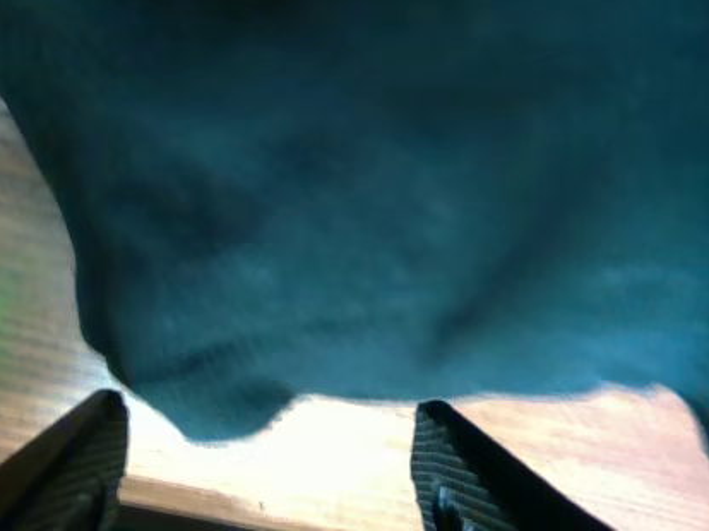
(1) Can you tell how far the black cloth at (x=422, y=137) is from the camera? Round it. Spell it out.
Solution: seven centimetres
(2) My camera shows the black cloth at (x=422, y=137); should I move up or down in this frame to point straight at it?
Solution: up
